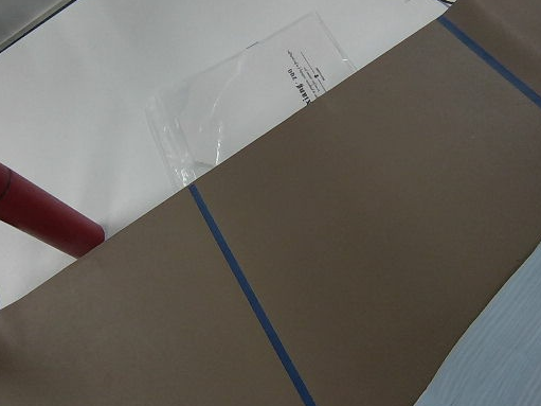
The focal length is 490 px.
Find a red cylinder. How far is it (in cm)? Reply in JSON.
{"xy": [10, 198], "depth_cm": 63.2}
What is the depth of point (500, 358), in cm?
47.0
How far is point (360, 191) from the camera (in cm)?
58.4
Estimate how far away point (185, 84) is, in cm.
88.1
